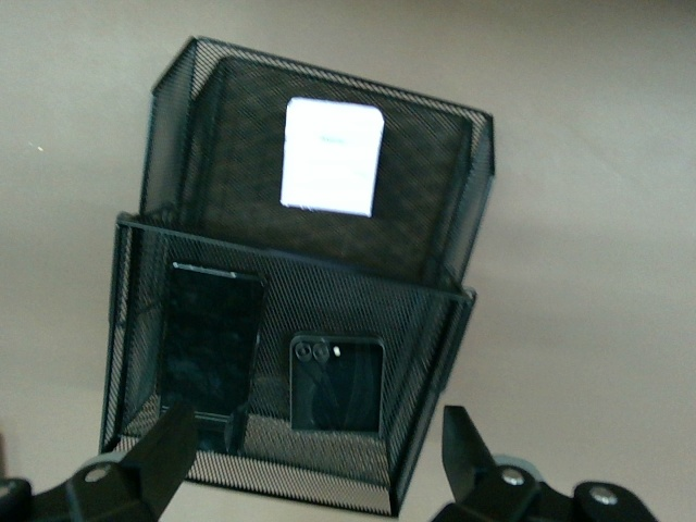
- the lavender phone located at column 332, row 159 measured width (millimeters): 74
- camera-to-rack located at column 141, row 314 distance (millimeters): 344
